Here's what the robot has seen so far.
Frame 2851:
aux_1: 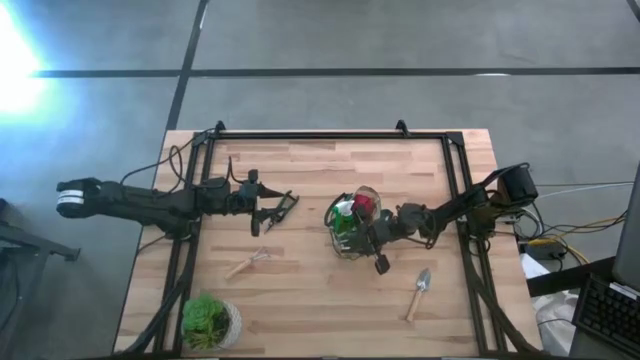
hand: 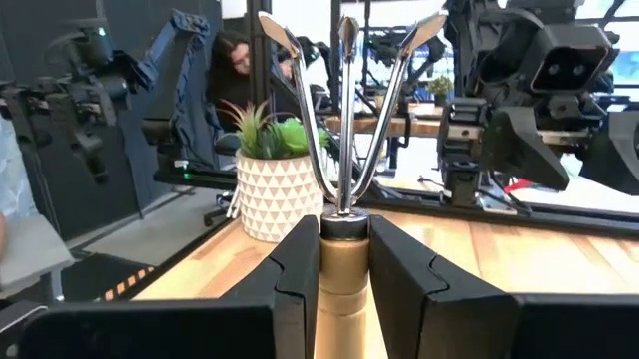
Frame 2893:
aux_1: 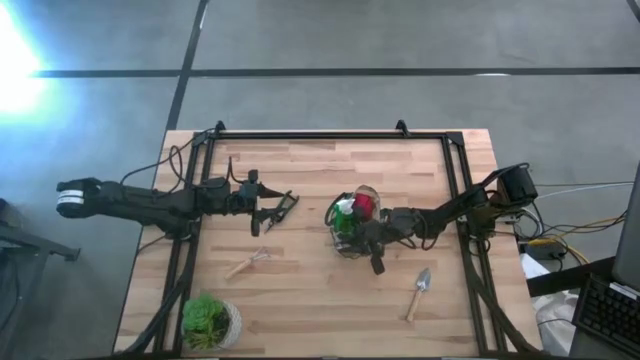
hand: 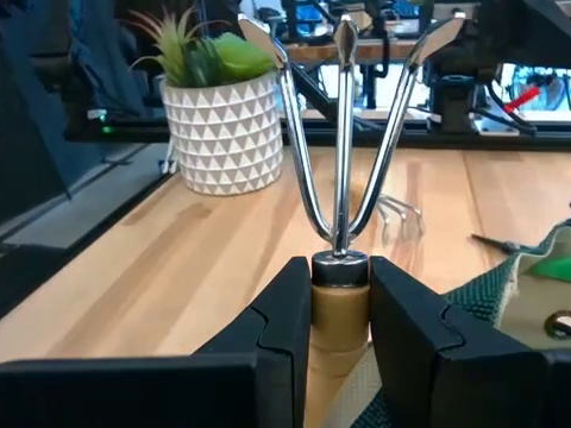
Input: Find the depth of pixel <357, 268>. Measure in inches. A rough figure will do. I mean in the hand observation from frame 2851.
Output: about 4 inches
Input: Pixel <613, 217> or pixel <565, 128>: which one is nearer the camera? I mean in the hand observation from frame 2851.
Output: pixel <565, 128>
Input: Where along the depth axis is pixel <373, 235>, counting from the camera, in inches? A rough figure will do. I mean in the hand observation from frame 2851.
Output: about 4 inches
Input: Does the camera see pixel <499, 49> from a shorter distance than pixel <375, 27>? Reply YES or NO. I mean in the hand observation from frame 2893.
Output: YES
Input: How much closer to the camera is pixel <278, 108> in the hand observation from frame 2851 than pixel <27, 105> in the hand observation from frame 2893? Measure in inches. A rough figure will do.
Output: 64 inches
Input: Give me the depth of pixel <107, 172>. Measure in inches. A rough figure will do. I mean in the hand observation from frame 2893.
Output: about 109 inches
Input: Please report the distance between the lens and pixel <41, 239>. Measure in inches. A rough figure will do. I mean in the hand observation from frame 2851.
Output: about 24 inches
